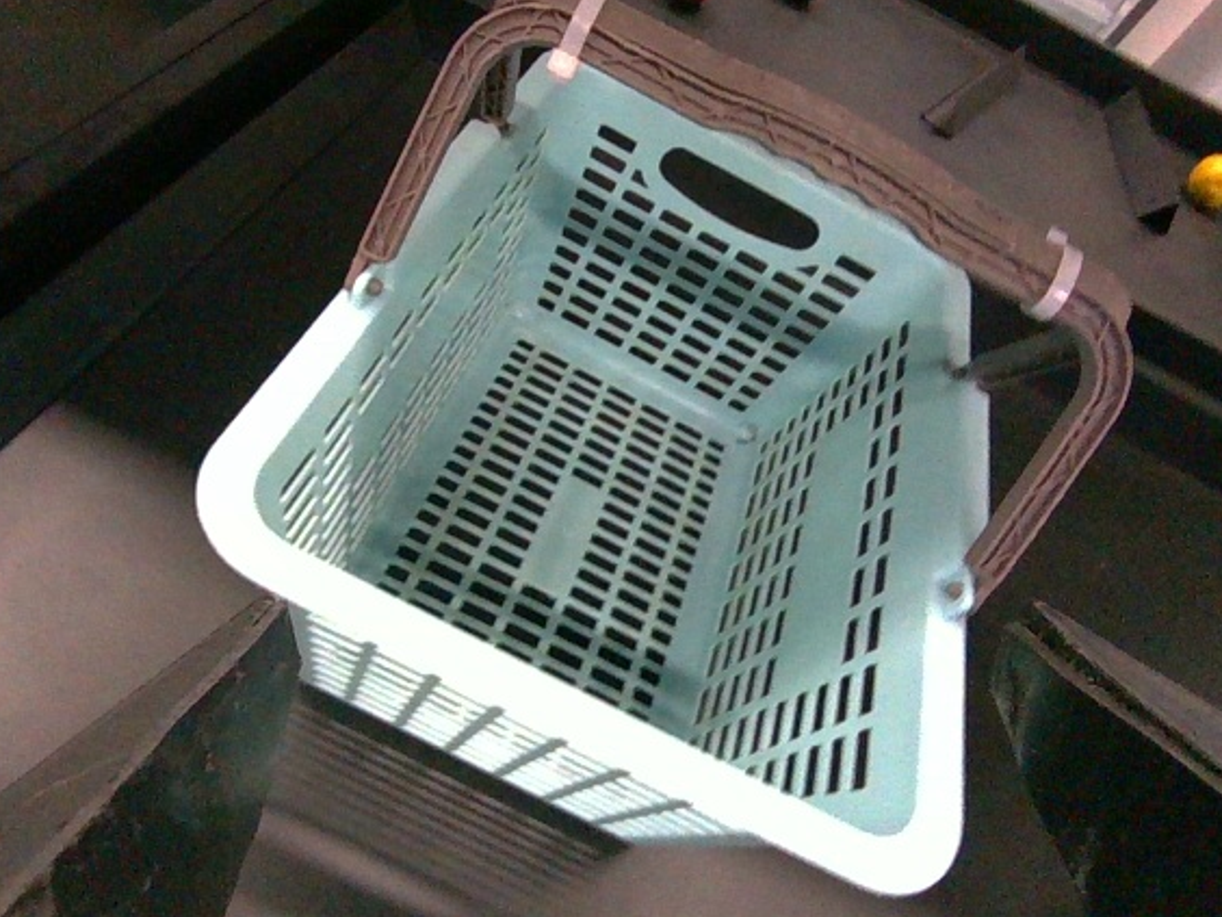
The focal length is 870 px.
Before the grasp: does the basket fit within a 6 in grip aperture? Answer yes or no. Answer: No
